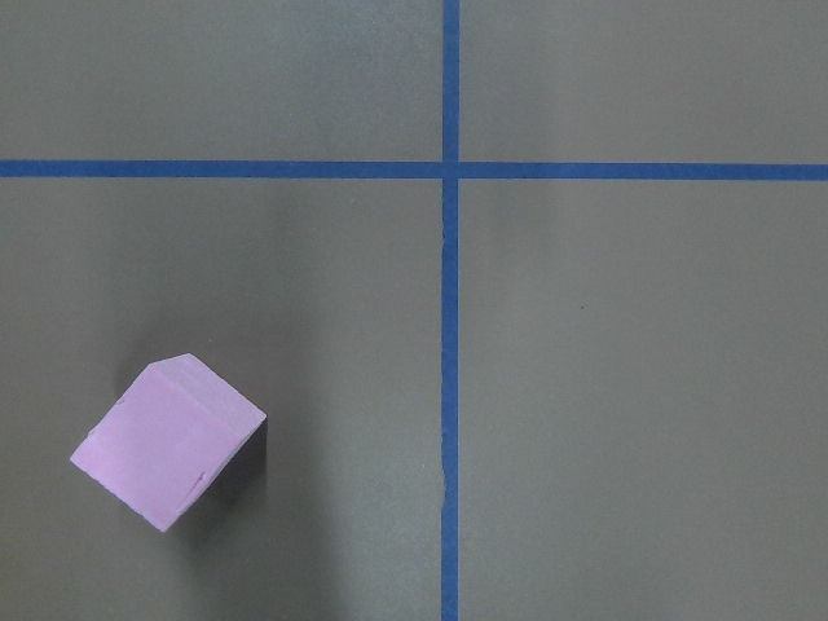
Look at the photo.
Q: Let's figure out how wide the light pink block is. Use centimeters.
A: 7.9 centimeters
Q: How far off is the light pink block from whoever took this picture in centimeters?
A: 29.4 centimeters
